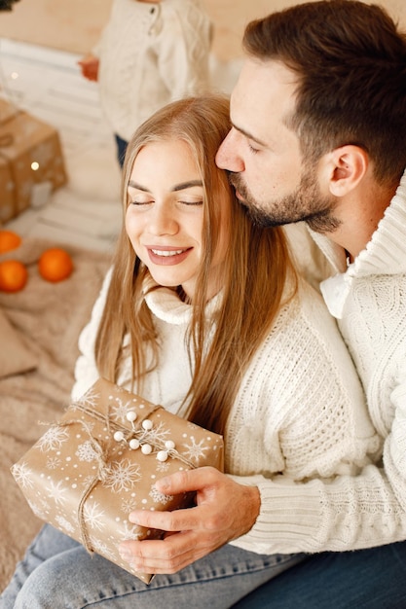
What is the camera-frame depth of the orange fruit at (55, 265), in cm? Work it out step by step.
Opposite edges: (37, 265), (73, 265)
True size across the view ≈ 10.7 cm
Size in the image = 73 − 37 = 36 px
Focal length ≈ 710 px
Depth = focal length × true size ÷ size in the image = 710 × 10.7 ÷ 36 = 211.0 cm
